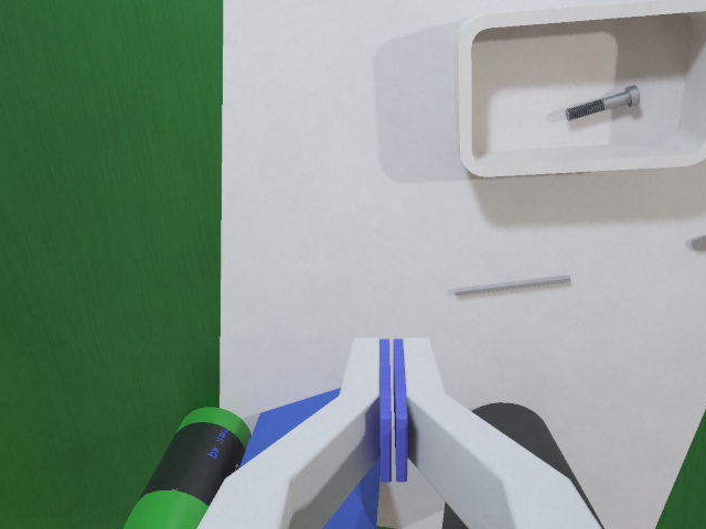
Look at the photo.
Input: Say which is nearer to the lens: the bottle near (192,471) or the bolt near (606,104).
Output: The bolt, by the look of it.
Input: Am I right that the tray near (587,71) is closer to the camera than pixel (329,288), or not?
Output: Yes.
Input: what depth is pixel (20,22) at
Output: Its depth is about 0.289 metres.
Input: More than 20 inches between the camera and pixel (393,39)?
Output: No.
